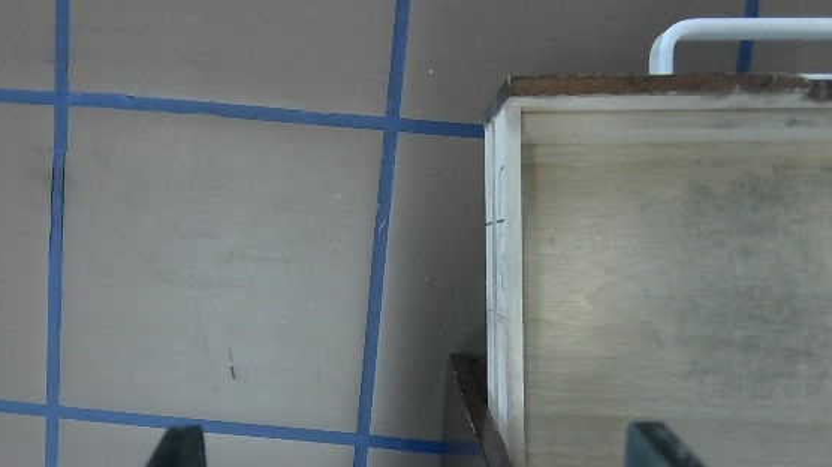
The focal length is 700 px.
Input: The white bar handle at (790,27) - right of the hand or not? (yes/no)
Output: yes
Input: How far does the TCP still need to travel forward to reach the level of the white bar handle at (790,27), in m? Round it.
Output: 0.22 metres
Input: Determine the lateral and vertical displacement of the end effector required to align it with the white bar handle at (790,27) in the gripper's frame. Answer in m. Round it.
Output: 0.20 metres right and 0.11 metres up
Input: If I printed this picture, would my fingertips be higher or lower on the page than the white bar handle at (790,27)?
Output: lower
